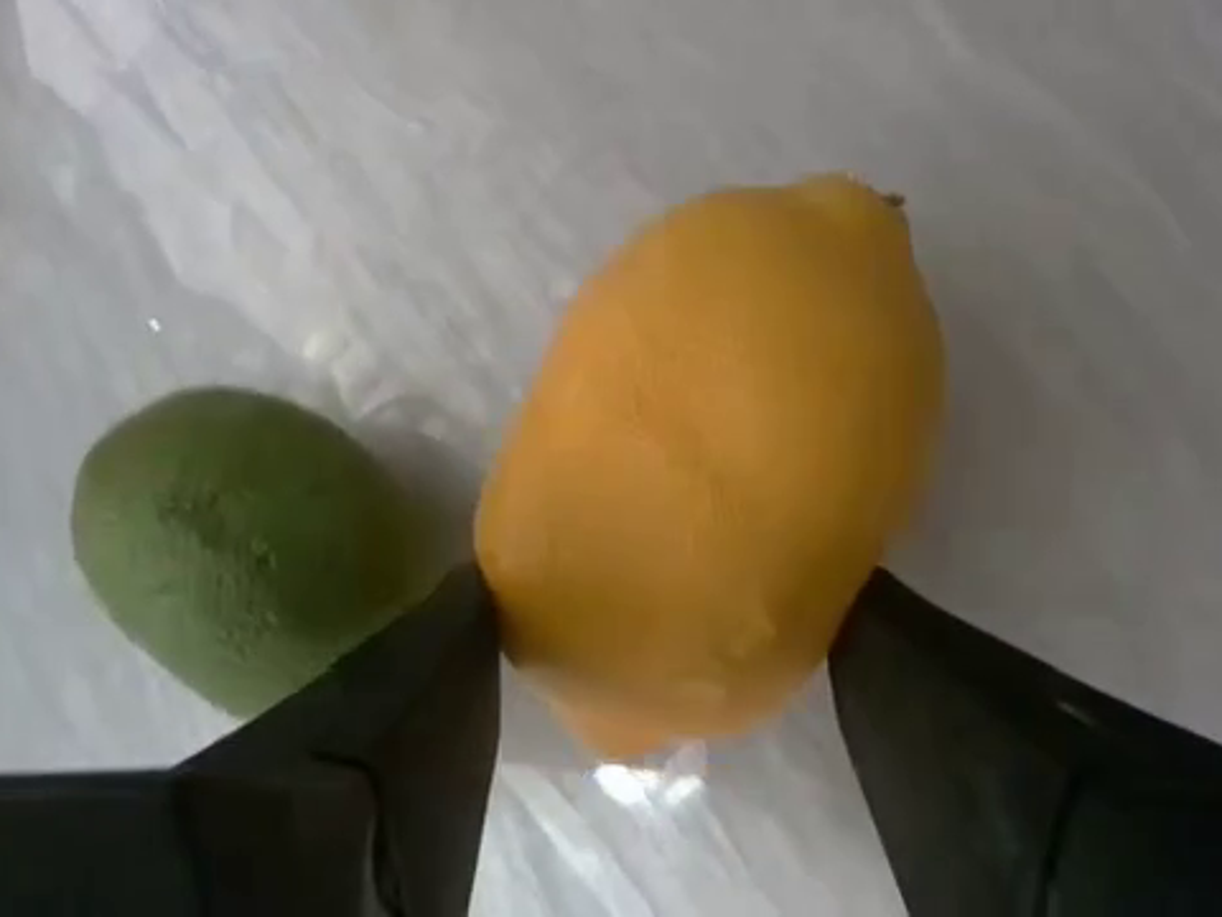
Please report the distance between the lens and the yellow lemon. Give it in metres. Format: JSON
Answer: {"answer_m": 0.083}
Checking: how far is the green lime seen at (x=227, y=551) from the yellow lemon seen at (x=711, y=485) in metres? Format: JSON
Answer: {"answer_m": 0.064}
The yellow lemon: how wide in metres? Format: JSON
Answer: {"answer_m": 0.044}
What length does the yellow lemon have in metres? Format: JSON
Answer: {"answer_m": 0.073}
